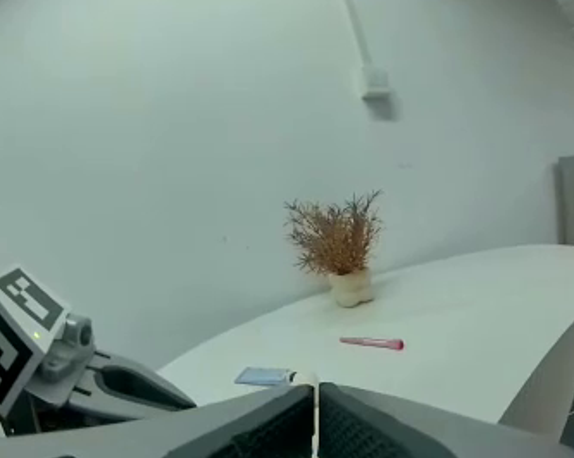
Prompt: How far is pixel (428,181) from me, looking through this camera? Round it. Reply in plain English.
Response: The estimated depth of pixel (428,181) from the camera is 79 centimetres.

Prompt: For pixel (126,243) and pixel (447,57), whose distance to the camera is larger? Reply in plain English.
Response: Between pixel (126,243) and pixel (447,57), the greater distance from the camera belongs to pixel (447,57).

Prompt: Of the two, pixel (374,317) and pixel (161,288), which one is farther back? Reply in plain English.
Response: Between pixel (374,317) and pixel (161,288), the more distant from the lens is pixel (161,288).

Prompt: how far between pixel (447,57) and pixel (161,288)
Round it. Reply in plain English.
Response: Between pixel (447,57) and pixel (161,288), the distance is 125 centimetres.

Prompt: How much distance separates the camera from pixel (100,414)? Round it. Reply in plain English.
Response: The depth at pixel (100,414) is 14 centimetres.

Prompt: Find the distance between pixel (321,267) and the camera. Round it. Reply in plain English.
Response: Relative to the camera, pixel (321,267) sits at a depth of 59 centimetres.

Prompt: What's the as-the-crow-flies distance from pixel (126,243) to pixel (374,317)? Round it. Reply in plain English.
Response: Pixel (126,243) and pixel (374,317) are 64 centimetres apart.

